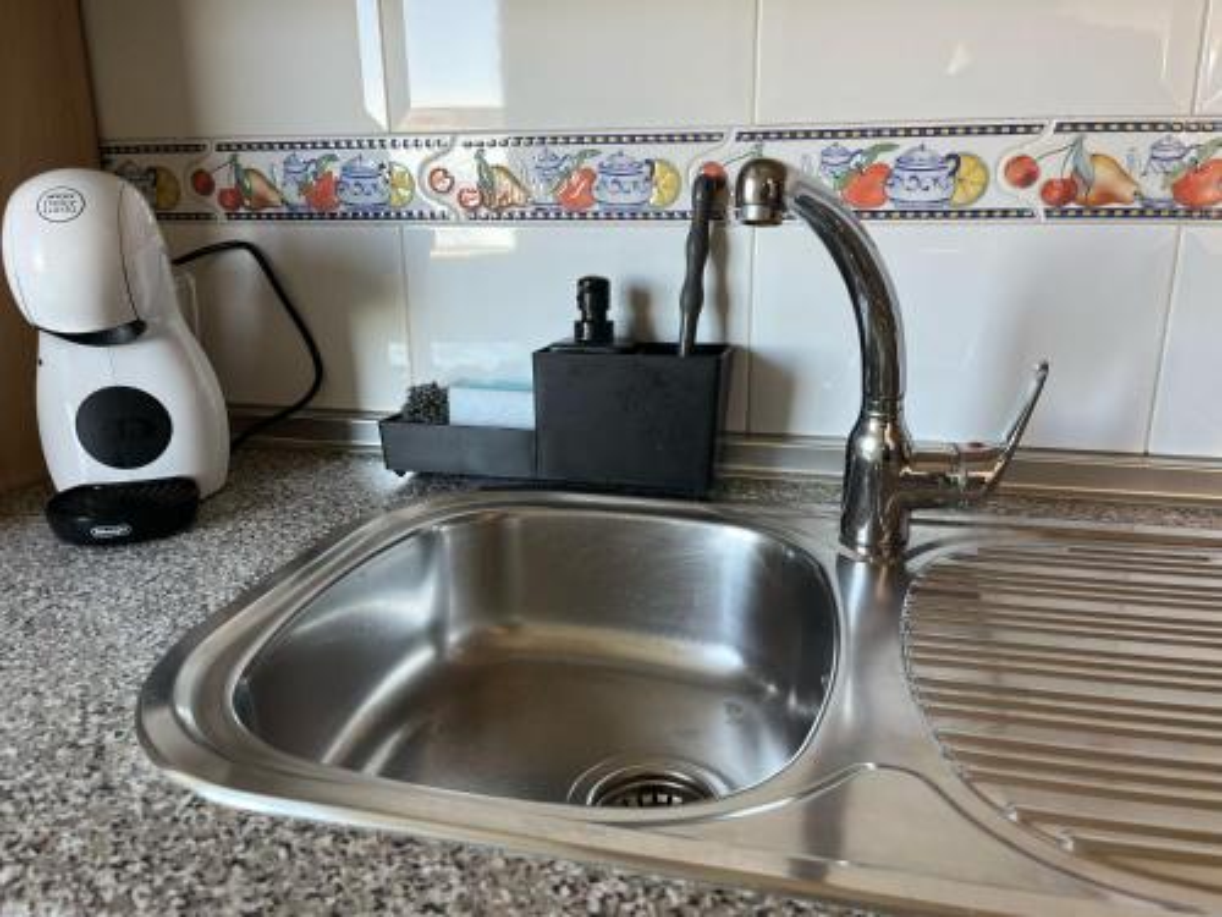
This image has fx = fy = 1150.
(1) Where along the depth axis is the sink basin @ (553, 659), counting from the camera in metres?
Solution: 0.82
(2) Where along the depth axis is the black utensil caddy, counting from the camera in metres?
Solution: 0.81
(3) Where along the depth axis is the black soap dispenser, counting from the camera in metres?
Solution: 0.84
